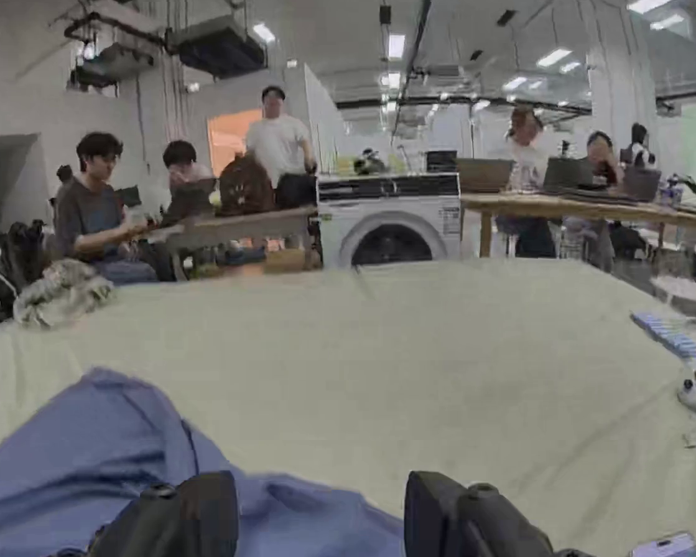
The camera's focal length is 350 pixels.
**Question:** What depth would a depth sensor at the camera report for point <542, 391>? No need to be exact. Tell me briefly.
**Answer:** 0.4 metres from the camera.

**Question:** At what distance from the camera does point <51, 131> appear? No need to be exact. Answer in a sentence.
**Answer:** I'd say 3.6 metres.

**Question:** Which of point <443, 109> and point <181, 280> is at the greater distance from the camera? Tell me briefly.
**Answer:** Point <443, 109>, by depth.

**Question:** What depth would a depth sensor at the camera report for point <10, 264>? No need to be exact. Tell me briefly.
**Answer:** Estimated at 3.2 metres.

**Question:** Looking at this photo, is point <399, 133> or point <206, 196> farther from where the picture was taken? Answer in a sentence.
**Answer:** Point <399, 133> sits farther back.

